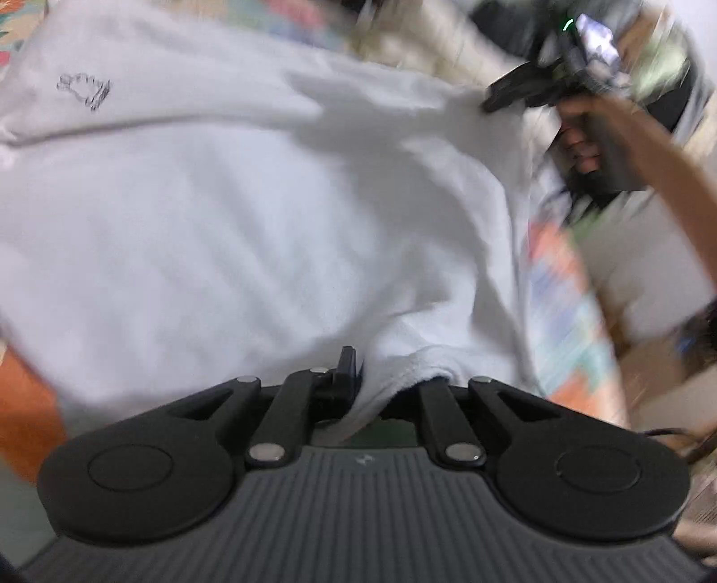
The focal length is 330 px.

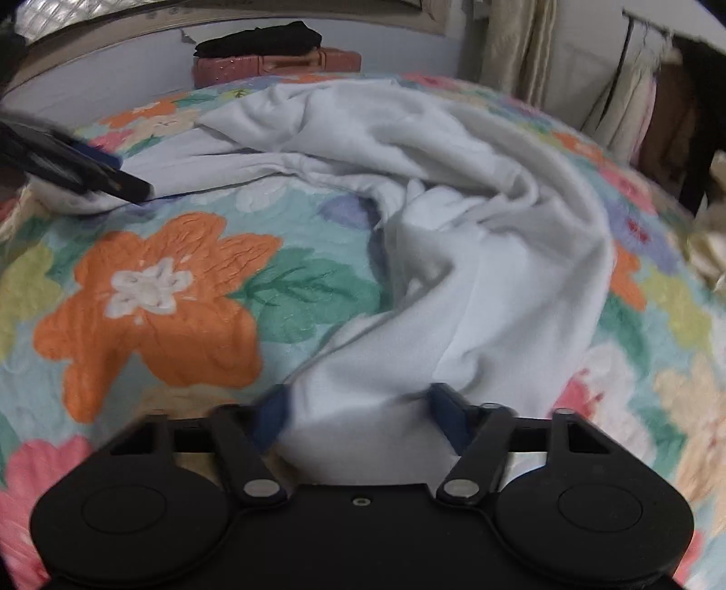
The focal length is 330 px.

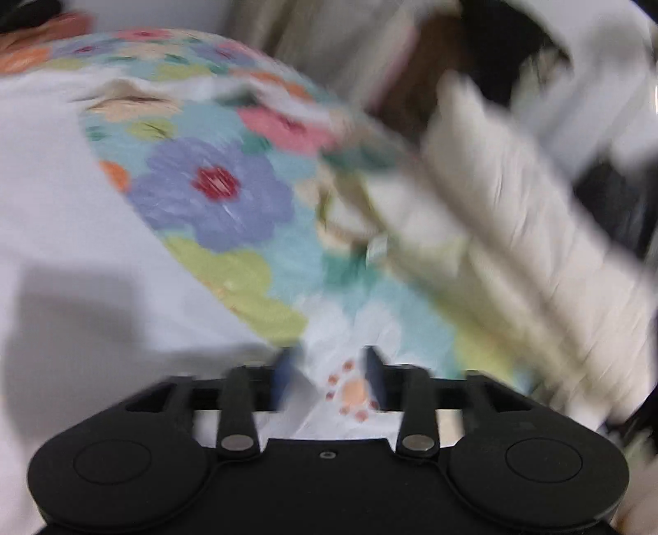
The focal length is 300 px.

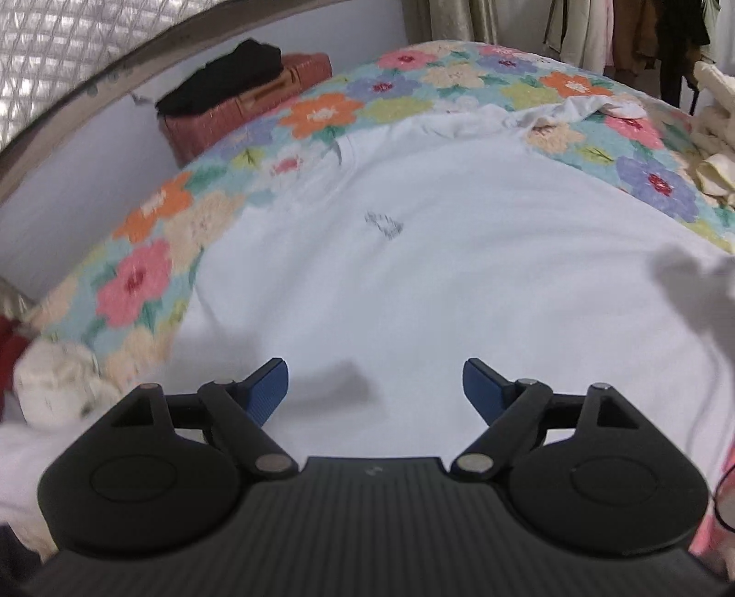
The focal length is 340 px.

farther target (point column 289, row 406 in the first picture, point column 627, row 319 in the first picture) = point column 627, row 319 in the first picture
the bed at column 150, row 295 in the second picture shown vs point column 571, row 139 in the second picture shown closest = bed at column 150, row 295 in the second picture shown
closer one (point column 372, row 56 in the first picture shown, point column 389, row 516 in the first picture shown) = point column 389, row 516 in the first picture shown
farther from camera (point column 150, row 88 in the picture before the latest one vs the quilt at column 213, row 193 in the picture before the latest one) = point column 150, row 88 in the picture before the latest one
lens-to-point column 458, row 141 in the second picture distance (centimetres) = 24
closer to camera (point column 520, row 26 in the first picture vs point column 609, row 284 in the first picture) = point column 520, row 26 in the first picture
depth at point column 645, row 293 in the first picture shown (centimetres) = 198
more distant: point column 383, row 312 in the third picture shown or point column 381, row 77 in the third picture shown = point column 381, row 77 in the third picture shown
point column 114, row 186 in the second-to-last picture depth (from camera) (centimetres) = 20
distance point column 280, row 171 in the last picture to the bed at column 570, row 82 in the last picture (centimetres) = 69
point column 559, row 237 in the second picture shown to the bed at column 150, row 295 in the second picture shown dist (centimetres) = 26
